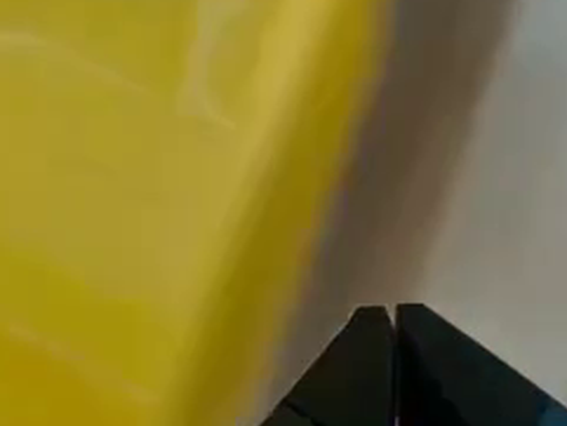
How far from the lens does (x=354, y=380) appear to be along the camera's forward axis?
0.080 meters

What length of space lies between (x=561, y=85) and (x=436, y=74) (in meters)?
0.032

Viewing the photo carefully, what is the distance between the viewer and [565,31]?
0.607 feet

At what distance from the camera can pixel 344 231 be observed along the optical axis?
211 mm

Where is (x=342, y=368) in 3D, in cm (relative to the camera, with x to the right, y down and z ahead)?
(0.7, 1.7, 8.4)

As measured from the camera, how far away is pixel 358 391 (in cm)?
7.7

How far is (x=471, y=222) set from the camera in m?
0.198

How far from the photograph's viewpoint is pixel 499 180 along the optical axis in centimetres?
19.4

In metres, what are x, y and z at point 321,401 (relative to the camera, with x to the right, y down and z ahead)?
(0.004, 0.018, 0.074)

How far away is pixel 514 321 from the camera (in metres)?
0.196

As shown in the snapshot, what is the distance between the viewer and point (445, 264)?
20.1cm

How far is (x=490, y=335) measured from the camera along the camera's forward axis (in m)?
0.198

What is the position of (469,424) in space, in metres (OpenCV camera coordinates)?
(0.017, 0.019, 0.069)
